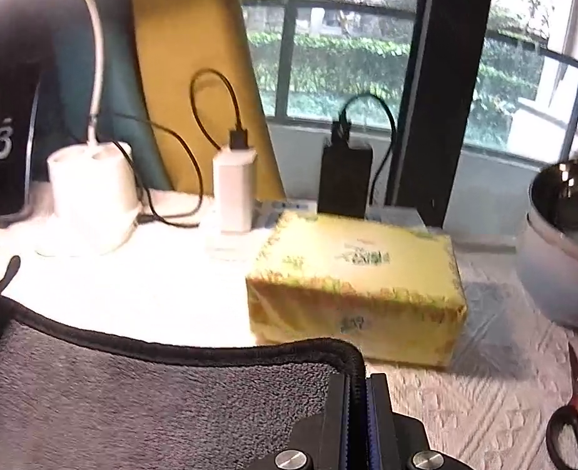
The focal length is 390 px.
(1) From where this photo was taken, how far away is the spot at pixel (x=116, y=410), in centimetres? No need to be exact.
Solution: 15 cm
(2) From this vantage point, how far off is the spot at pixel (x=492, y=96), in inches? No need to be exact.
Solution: 79 in
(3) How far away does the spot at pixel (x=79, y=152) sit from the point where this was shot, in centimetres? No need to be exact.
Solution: 34 cm
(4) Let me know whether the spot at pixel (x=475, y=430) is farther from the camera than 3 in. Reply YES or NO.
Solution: YES
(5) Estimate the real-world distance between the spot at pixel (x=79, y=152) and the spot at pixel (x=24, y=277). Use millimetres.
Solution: 131 mm
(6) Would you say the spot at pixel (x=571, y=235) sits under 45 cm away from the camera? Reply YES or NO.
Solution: YES
